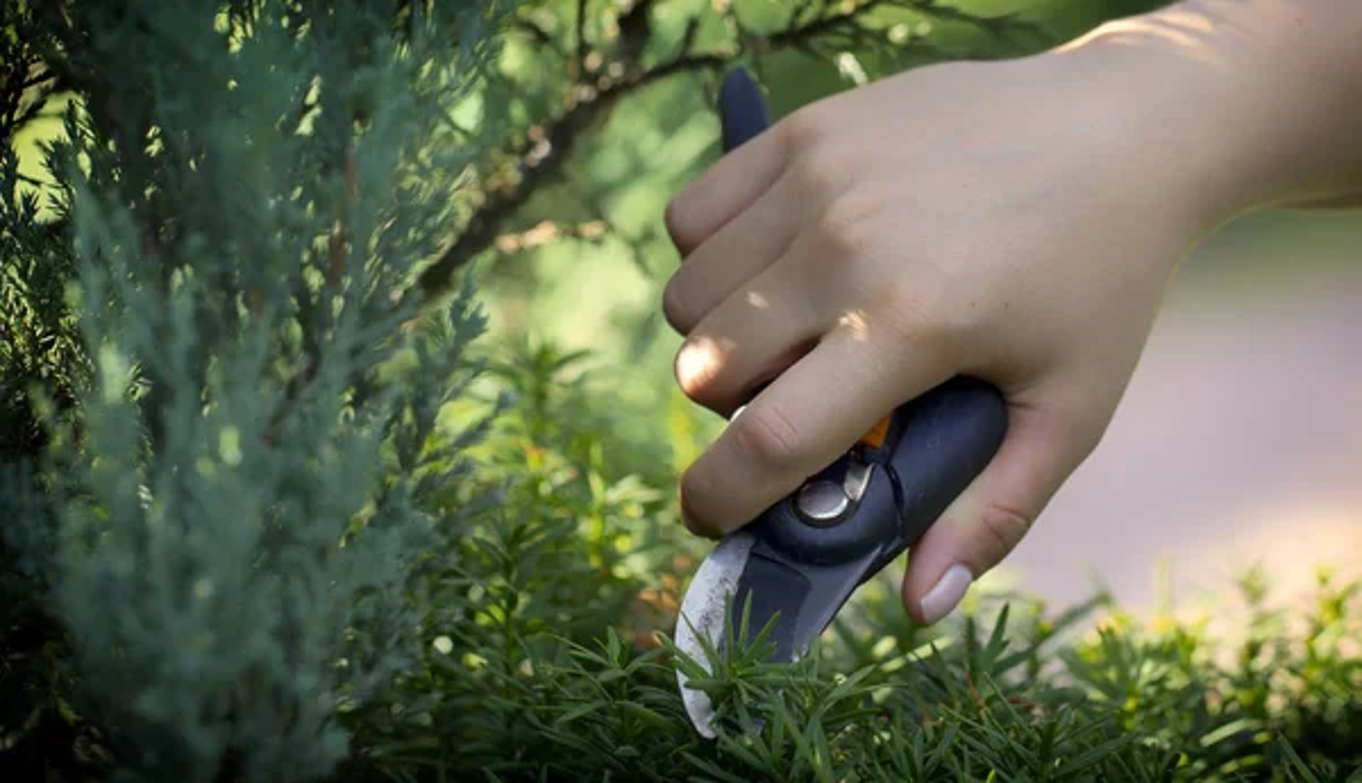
The metal blade @ <709, 618> appears at a camera distance of 376 mm.
The segment joining the metal blade @ <709, 618> and the pruning shears @ <831, 500> has a length of 37 mm.
